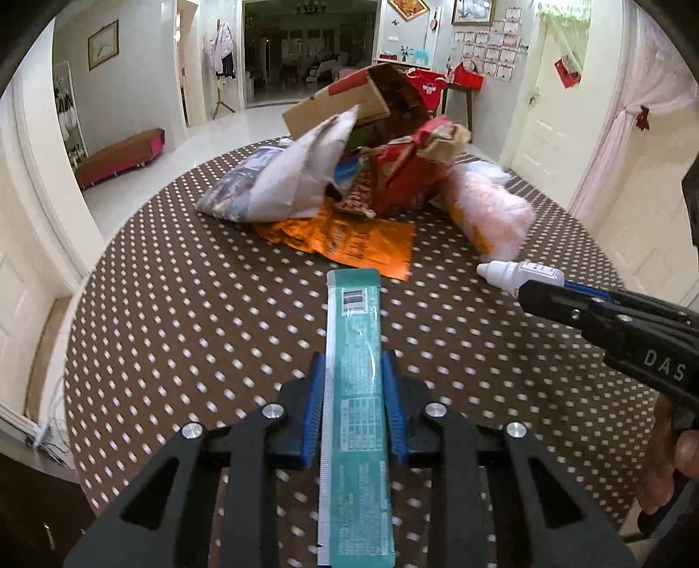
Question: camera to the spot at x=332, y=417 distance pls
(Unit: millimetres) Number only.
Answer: 103

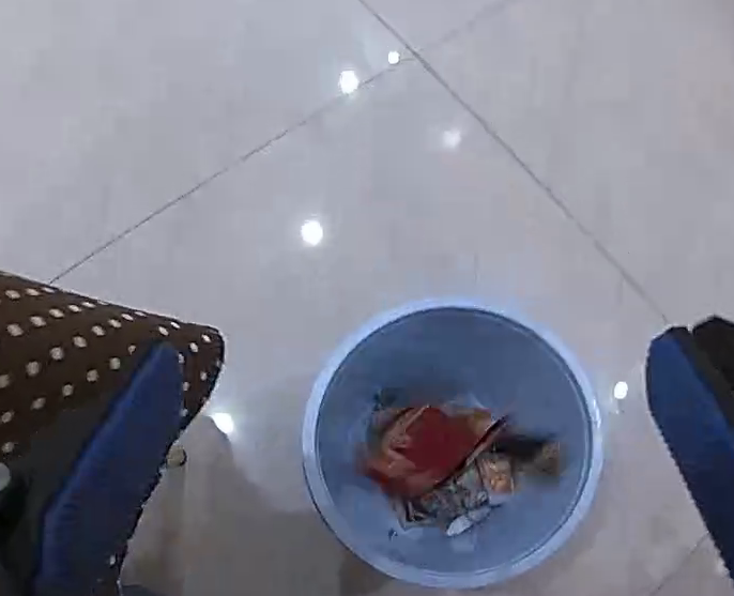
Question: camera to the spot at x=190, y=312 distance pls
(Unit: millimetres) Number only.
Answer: 832

